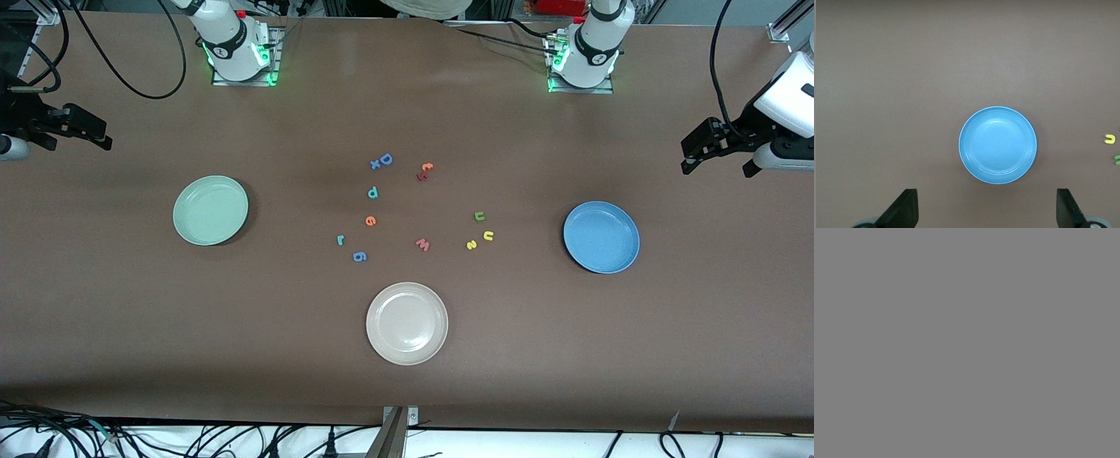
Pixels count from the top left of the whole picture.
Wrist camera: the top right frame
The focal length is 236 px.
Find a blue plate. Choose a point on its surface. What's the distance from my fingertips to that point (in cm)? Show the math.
Where the fingertips would meet: at (988, 193), depth: about 16.4 cm
Blue plate: at (997, 145), depth: about 61.1 cm
Forward = object depth - fingertip depth = 61.1 - 16.4 = 44.7 cm
Right of the fingertips: about -0.2 cm
Down from the fingertips: about 4.3 cm
Distance = sqrt(forward^2 + right^2 + down^2) = sqrt(44.7^2 + (-0.2)^2 + 4.3^2) = 44.9 cm
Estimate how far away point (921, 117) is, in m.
0.623
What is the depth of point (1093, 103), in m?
0.611
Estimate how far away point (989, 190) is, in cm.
61.7
